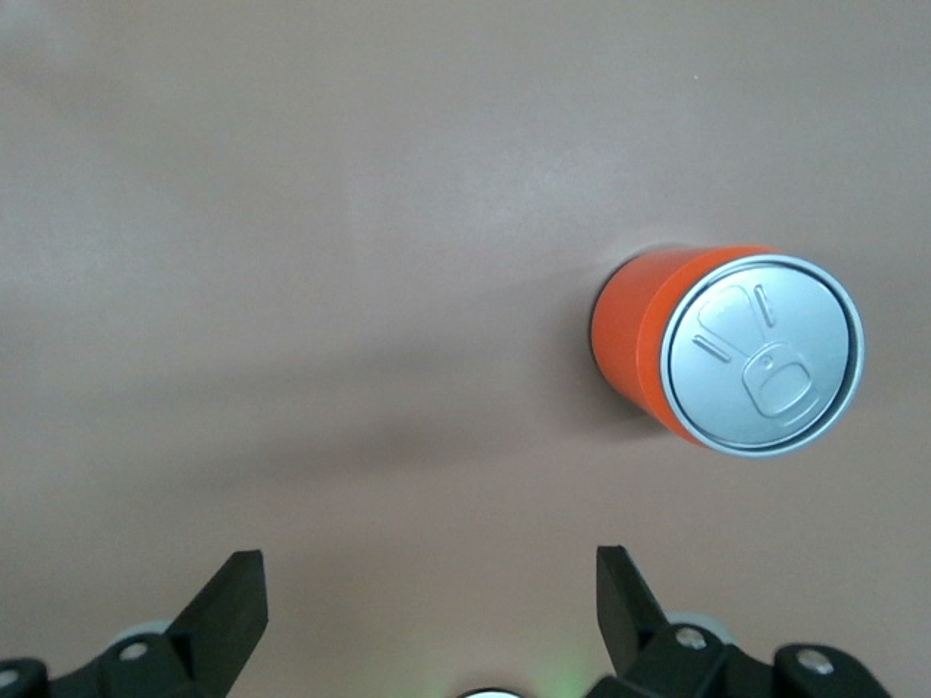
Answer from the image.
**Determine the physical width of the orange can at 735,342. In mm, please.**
167 millimetres

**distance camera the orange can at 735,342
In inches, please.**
17.4 inches

